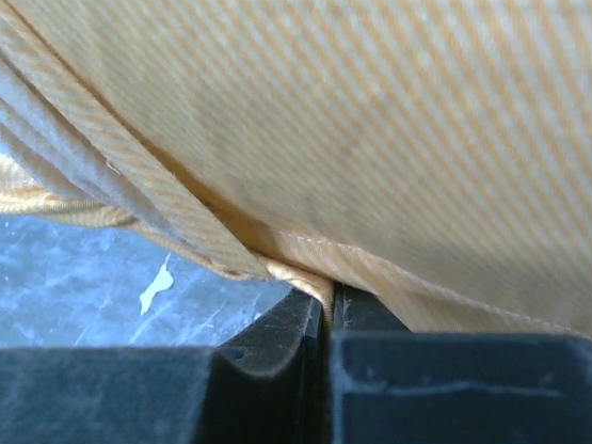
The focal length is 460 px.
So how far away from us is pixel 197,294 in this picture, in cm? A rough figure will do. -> 33 cm.
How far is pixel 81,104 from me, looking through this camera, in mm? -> I'd say 101 mm.
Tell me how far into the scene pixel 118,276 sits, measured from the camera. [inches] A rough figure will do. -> I'd say 14 in.
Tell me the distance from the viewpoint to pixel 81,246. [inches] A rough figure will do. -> About 15 in from the camera.
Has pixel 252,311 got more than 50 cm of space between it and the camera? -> no
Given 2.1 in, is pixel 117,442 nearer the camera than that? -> yes
